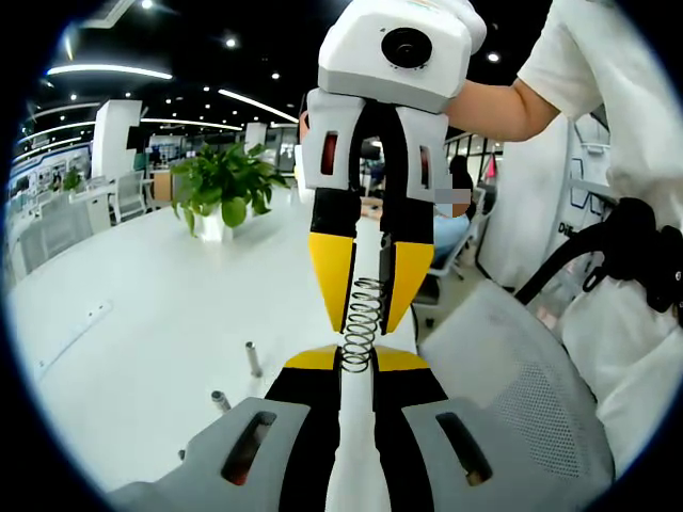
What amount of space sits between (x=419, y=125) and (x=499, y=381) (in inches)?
10.91

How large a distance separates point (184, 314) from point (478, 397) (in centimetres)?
47.1

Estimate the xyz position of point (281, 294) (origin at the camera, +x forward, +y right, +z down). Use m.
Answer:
(0.428, -0.138, 0.088)

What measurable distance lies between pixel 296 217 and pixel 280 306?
62.5 cm

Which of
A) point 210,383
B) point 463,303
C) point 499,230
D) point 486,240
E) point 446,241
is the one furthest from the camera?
point 486,240

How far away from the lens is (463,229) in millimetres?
1012

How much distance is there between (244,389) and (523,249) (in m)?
2.683

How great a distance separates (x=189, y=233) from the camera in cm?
63.1

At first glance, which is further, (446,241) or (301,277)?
(446,241)

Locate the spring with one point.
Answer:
(361, 322)

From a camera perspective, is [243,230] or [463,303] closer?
[463,303]

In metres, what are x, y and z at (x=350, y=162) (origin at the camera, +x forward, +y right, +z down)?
(0.108, 0.000, -0.044)

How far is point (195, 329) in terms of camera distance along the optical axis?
0.288 m

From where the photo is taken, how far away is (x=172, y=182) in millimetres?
3328

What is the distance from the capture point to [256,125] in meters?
5.054

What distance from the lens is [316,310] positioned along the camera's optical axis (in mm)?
402

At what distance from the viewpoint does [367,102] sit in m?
0.107

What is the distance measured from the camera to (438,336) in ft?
1.036
